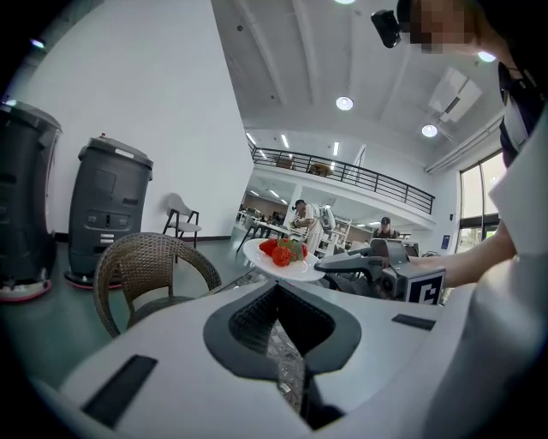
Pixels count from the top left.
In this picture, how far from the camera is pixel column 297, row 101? 4.265 meters
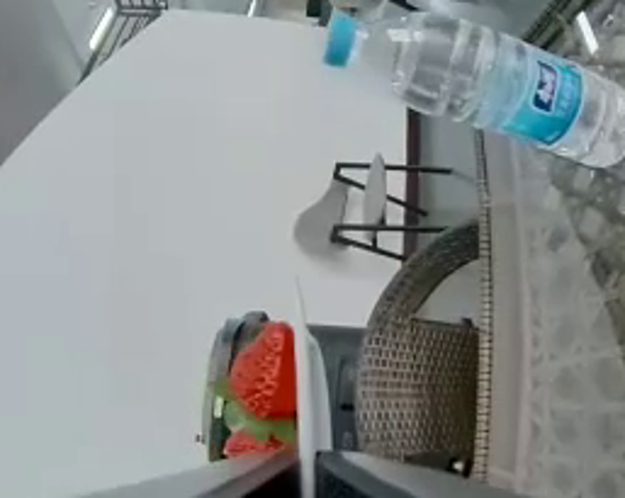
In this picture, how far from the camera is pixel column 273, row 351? 0.127 meters
